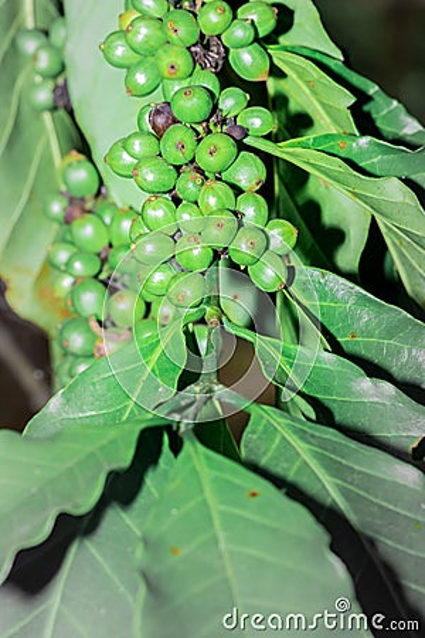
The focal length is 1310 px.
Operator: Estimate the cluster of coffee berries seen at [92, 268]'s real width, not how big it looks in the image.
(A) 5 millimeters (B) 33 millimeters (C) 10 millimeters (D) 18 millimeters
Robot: B
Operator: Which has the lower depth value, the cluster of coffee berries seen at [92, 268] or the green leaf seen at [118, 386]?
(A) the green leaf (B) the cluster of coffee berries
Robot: A
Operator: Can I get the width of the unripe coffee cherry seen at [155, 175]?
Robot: 11 millimeters
